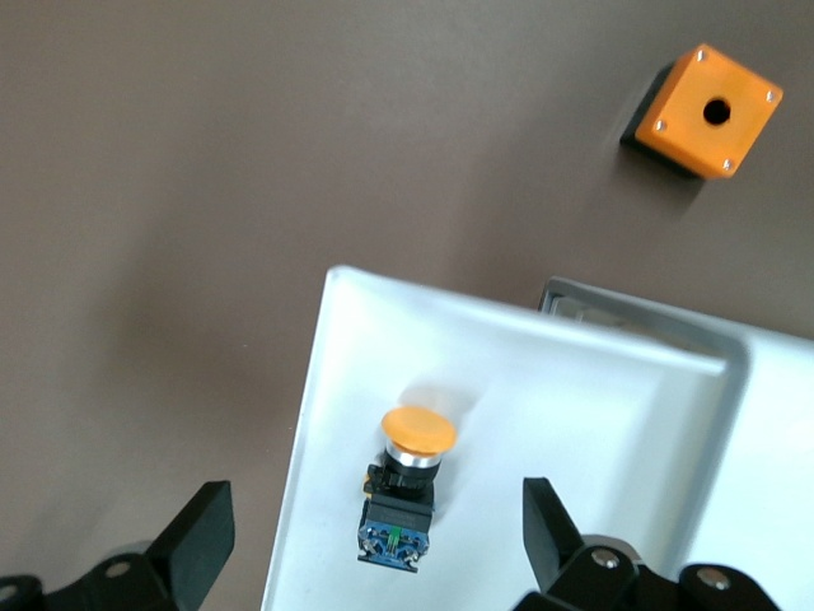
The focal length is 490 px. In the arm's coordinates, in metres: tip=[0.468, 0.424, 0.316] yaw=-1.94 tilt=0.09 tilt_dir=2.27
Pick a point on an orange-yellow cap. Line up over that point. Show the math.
Orange-yellow cap: at (416, 429)
Going straight down, the gripper lands at: (395, 383)
Gap right in the picture ≈ 0.012 m
Gap up in the picture ≈ -0.017 m
Picture right, in the arm's axes = (cos(yaw), sin(yaw)) = (cos(-1.94), sin(-1.94)) = (-0.361, -0.933)
Picture up, in the arm's axes = (-sin(yaw), cos(yaw)) = (0.933, -0.361)
Move = gap right · picture right + gap up · picture up = 0.012 · (-0.361, -0.933) + (-0.017) · (0.933, -0.361) = (-0.020, -0.005) m
Target = tip + move = (0.468, 0.424) + (-0.020, -0.005) = (0.448, 0.419) m
Length of the move = √((-0.020)² + (-0.005)²) = 0.021 m
Lined up to begin with (within 0.02 m)? 0.021 ≥ 0.02, so no
